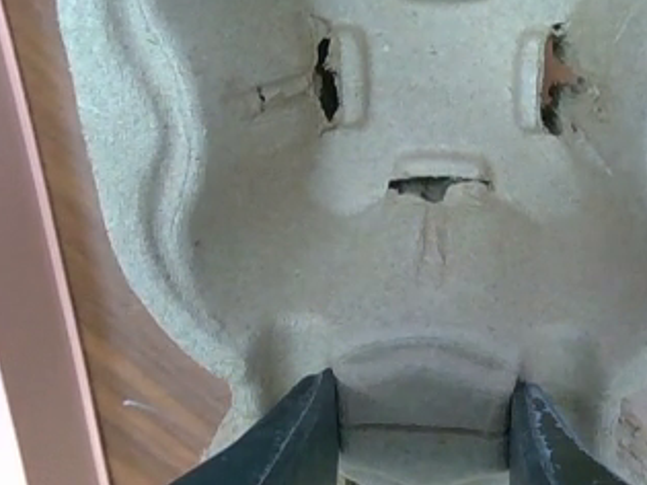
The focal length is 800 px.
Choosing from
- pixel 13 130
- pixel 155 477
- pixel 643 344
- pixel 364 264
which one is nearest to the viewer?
pixel 643 344

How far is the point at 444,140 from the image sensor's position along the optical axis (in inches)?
5.90

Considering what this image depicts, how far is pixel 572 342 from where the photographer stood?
13.2 centimetres

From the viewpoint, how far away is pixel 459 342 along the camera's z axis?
134mm

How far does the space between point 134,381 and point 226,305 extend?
16.0 cm

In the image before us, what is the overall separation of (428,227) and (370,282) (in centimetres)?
1.6

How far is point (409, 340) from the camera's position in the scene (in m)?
0.136

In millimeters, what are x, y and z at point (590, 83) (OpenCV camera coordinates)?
(47, -28, 136)

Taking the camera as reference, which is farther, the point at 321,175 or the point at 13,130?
the point at 13,130

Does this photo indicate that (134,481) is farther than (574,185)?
Yes

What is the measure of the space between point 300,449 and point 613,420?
0.191 feet

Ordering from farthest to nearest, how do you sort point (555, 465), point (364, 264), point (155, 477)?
point (155, 477) → point (364, 264) → point (555, 465)

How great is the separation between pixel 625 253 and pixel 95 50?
0.286 feet

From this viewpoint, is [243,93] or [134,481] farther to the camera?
[134,481]

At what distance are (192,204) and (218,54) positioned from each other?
2.4 cm

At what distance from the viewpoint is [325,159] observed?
0.155 m

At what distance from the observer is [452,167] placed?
15.0cm

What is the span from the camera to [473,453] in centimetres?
13.8

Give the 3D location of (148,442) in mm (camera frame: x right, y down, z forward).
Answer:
(-60, 71, 294)

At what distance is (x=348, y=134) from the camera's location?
0.154 m

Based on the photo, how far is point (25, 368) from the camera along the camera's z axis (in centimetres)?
26.6

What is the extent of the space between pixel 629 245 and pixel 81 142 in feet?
0.635

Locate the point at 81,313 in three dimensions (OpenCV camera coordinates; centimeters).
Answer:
(-8.0, 2.4, 28.7)
